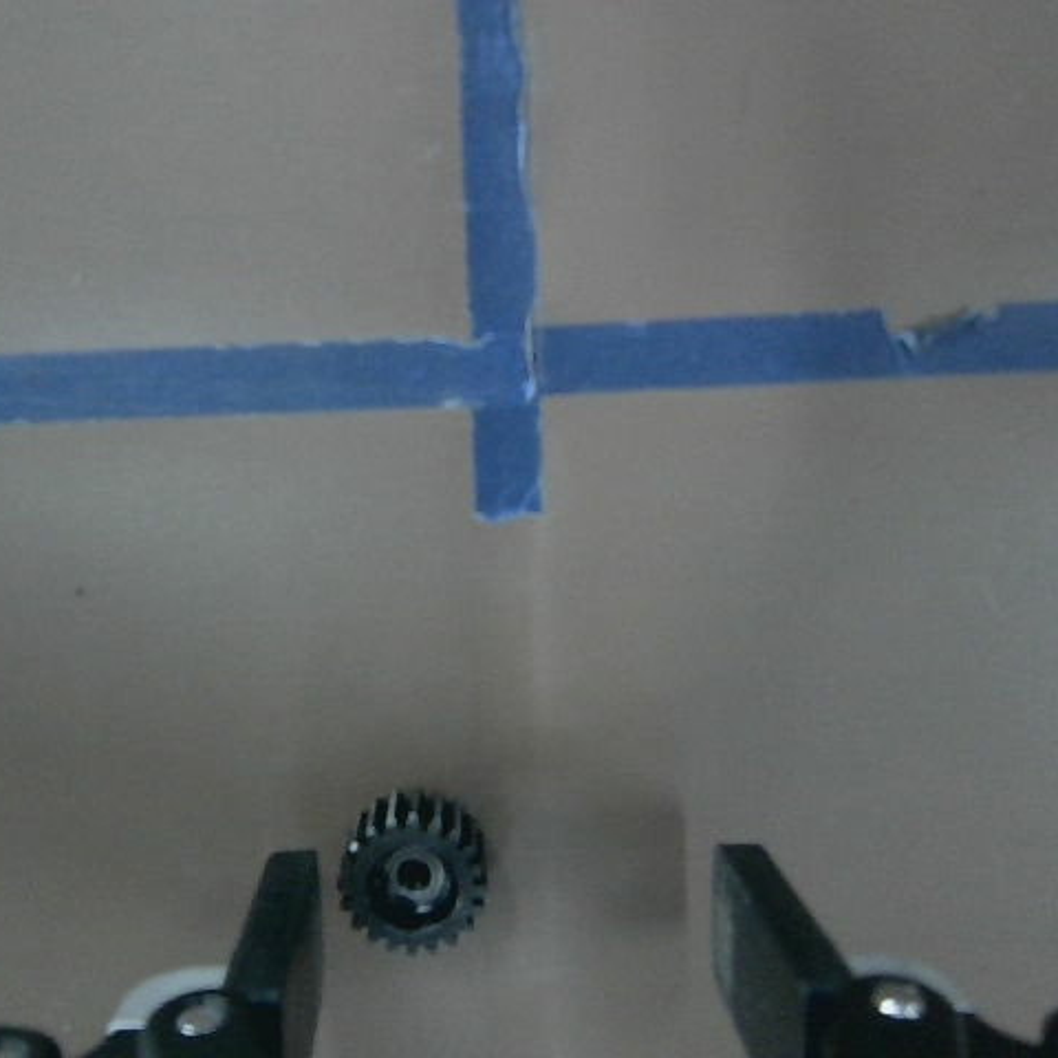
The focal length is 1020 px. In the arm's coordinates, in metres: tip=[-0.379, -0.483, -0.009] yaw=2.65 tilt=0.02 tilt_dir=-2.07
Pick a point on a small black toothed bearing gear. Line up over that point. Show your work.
Small black toothed bearing gear: pixel (411, 876)
Where the gripper would land: (512, 899)
Offset right in the picture ≈ -0.015 m
Offset up in the picture ≈ 0.008 m
Picture right, in the arm's axes = (cos(yaw), sin(yaw)) = (cos(2.65), sin(2.65)) = (-0.882, 0.472)
Picture up, in the arm's axes = (-sin(yaw), cos(yaw)) = (-0.472, -0.882)
Move = offset right * picture right + offset up * picture up = -0.015 * (-0.882, 0.472) + 0.008 * (-0.472, -0.882) = (0.009, -0.014) m
Target = tip + move = (-0.379, -0.483) + (0.009, -0.014) = (-0.370, -0.497) m
Length of the move = sqrt(0.009^2 + (-0.014)^2) = 0.017 m
Lined up already (within 0.02 m)? 0.017 < 0.02, so yes
